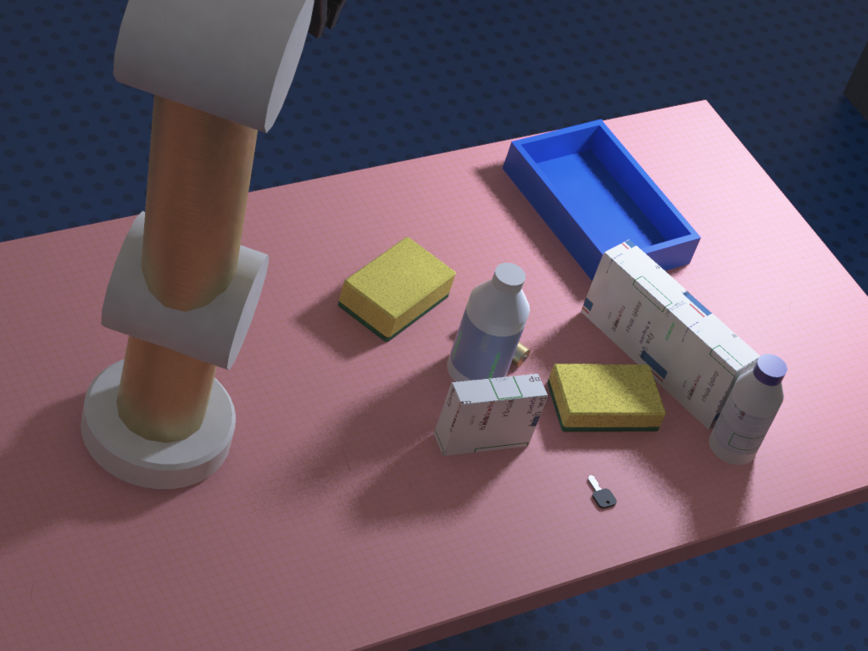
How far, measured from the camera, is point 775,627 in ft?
10.110

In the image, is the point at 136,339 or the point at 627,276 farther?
the point at 627,276

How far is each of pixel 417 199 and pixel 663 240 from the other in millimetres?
271

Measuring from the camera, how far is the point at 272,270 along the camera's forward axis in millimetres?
2233

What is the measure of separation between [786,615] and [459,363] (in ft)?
3.634

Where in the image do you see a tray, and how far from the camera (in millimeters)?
(598, 197), 2420 millimeters

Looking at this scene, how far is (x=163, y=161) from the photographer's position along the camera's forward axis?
1.693m

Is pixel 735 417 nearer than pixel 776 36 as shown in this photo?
Yes

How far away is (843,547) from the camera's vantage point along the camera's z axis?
3.215 metres

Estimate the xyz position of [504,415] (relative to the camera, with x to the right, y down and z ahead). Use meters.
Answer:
(0.067, 0.085, 2.096)

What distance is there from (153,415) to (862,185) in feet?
6.897

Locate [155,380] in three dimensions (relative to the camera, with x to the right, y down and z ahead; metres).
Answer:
(-0.244, 0.048, 1.944)

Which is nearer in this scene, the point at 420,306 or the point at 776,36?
the point at 420,306

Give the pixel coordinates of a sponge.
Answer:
(606, 397)

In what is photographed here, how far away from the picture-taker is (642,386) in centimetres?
220.0

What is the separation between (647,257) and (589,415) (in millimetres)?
188

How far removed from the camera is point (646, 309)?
221.8 centimetres

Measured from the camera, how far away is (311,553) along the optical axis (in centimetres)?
199.8

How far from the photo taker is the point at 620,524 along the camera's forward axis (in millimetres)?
2105
